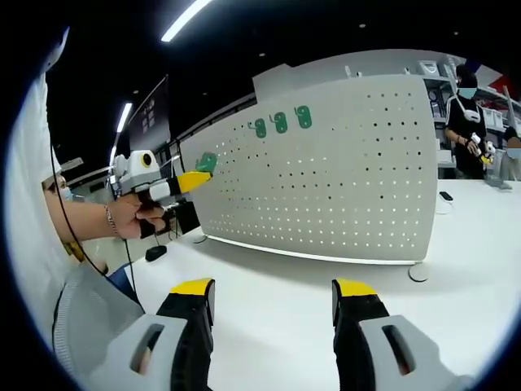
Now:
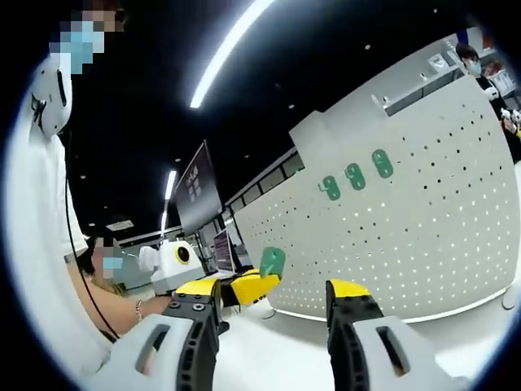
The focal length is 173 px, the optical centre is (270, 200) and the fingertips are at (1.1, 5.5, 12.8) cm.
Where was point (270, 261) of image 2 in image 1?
[205, 162]
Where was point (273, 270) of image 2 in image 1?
[206, 168]
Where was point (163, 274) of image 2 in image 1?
[130, 176]
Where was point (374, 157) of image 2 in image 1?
[298, 110]
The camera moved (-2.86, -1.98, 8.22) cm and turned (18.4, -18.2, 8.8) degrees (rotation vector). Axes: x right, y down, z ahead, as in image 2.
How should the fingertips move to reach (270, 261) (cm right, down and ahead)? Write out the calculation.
Match in image 1: (205, 162)
Lens distortion: too large to triangulate
Depth by eye ≈ 17.3 cm
Right of the camera ≈ 0.1 cm
Down from the camera ≈ 6.4 cm
Offset = (right, down, depth) − fingertips = (0.1, 6.4, 17.3) − (1.1, 5.5, 12.8) = (-1.0, 0.9, 4.5) cm
Would the fingertips close on that exact spot? no
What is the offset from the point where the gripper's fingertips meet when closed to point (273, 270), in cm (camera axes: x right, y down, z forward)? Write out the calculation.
Match in image 1: (206, 168)
Lens distortion: too large to triangulate
Depth by eye ≈ 17.0 cm
Right of the camera ≈ 0.4 cm
Down from the camera ≈ 7.3 cm
Offset = (right, down, depth) − fingertips = (0.4, 7.3, 17.0) − (1.1, 5.5, 12.8) = (-0.7, 1.8, 4.2) cm
Would the fingertips close on that exact spot? no
